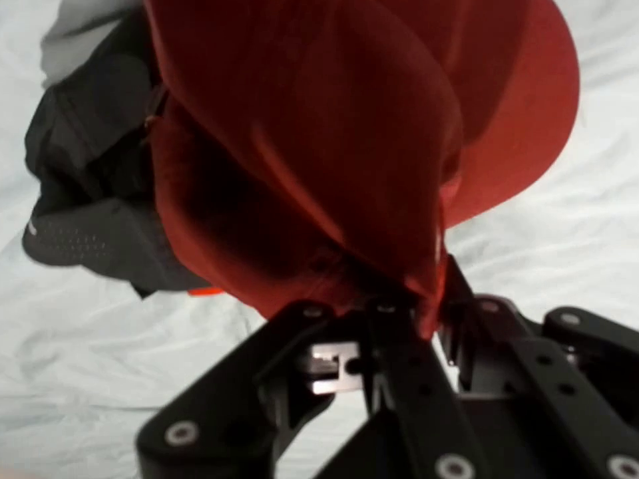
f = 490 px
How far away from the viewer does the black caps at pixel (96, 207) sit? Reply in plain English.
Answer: That's 0.256 m.
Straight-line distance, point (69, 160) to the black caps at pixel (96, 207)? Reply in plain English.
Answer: My estimate is 0.032 m.
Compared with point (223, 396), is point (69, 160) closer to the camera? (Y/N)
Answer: N
